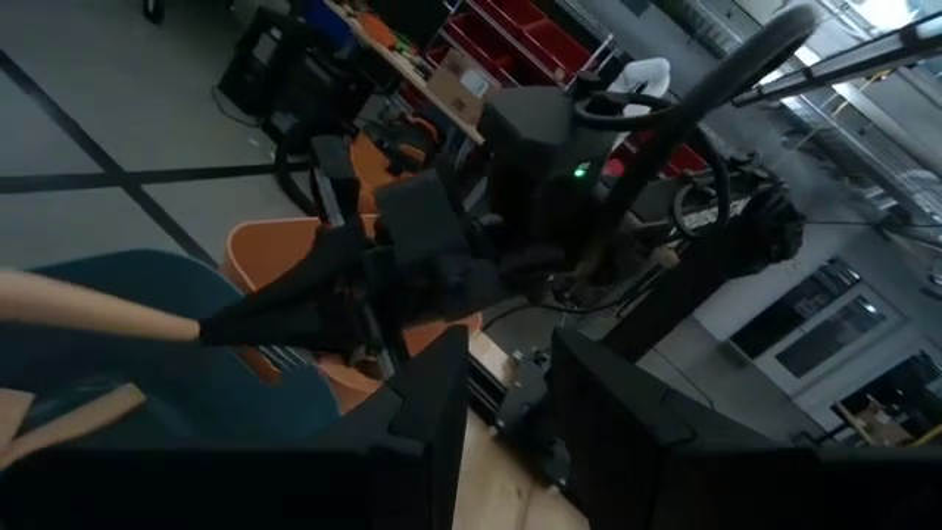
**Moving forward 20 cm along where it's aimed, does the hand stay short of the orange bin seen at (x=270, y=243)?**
Yes.

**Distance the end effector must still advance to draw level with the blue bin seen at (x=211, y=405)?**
About 20.4 cm.

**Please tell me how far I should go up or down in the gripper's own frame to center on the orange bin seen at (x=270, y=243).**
Down: 7.1 cm.

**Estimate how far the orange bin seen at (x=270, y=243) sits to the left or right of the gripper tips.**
Left: 20.0 cm.

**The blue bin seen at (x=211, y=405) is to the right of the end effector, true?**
No.

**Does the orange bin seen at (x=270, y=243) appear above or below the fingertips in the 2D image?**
Above.

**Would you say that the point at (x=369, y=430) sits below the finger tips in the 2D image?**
Yes.

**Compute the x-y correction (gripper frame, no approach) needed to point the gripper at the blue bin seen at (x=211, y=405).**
Left: 21.0 cm, down: 16.3 cm.

